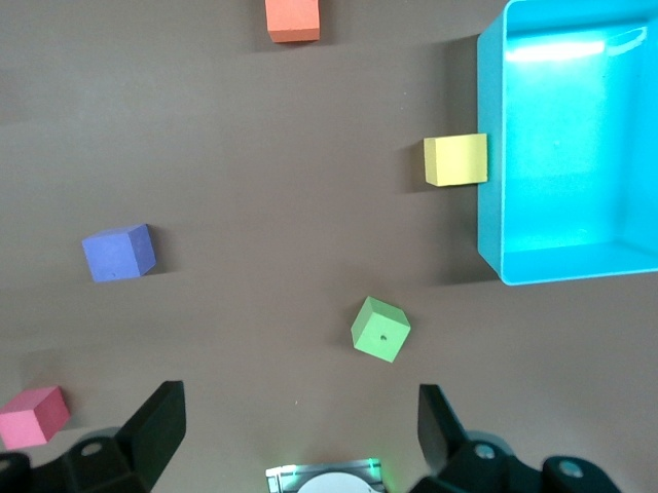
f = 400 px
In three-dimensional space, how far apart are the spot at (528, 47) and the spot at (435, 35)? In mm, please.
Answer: About 125 mm.
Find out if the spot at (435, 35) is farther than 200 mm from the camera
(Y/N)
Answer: Y
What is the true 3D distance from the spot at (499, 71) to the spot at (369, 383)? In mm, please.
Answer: Just about 478 mm.
